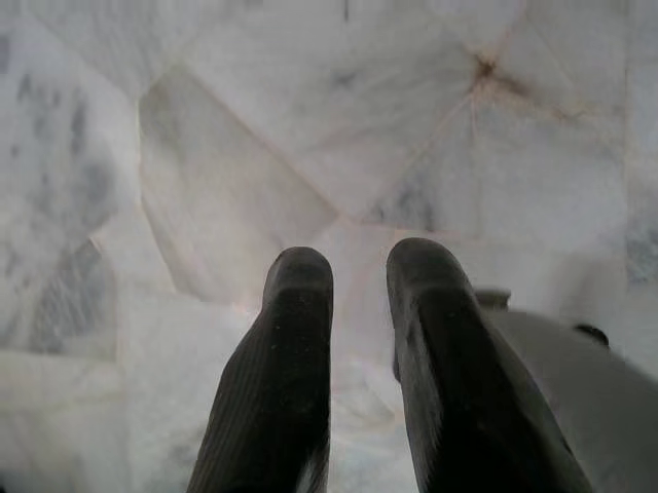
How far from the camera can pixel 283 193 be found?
638mm

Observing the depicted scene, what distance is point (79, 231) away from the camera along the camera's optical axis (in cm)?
64.6

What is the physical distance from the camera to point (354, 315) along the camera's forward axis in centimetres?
64.5

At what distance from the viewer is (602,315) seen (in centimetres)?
65.5

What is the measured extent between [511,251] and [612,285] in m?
0.172

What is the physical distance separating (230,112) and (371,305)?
0.364 meters

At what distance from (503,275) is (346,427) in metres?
0.338

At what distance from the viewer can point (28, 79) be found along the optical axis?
25.15 inches

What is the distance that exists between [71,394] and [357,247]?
514 millimetres

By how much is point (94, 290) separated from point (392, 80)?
0.560m

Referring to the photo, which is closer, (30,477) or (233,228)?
(233,228)

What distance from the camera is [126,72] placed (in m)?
0.637

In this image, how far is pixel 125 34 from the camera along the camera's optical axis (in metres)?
0.635

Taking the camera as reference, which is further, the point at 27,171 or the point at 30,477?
the point at 30,477

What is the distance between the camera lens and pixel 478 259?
0.640 meters

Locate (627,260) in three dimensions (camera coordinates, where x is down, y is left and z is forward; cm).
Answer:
(2.3, -45.7, 65.0)

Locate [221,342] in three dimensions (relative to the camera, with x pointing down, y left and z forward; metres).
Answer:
(0.151, 0.175, 0.654)

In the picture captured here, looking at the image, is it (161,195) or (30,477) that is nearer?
(161,195)

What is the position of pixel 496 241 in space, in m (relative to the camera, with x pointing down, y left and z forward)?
(-0.006, -0.247, 0.639)

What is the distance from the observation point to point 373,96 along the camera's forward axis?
630 mm

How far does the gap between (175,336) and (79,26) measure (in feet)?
1.632
